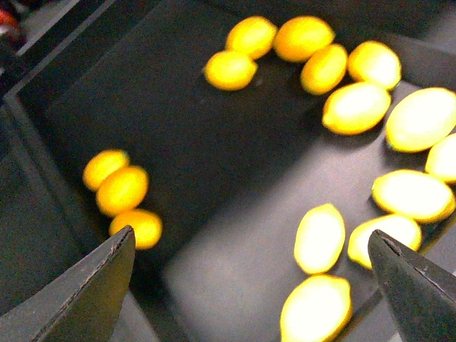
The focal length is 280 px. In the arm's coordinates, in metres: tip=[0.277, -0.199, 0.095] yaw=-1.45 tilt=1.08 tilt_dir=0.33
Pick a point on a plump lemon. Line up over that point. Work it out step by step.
Plump lemon: at (303, 35)
Where the gripper would land: (316, 301)
Offset right in the image ~ 0.036 m, ignoring height (the point only appears left of the landing spot because of the viewpoint)
Offset up in the image ~ 0.375 m
Image right, in the arm's axes = (cos(yaw), sin(yaw)) = (cos(-1.45), sin(-1.45)) = (0.121, -0.993)
Image up, in the arm's axes = (-sin(yaw), cos(yaw)) = (0.993, 0.121)
Move = offset right * image right + offset up * image up = 0.036 * (0.121, -0.993) + 0.375 * (0.993, 0.121) = (0.377, 0.010) m
New position = tip + move = (0.277, -0.199) + (0.377, 0.010) = (0.654, -0.189) m
Distance to move = sqrt(0.377**2 + 0.010**2) = 0.377 m
Already lined up (within 0.02 m)? 0.377 >= 0.02, so no
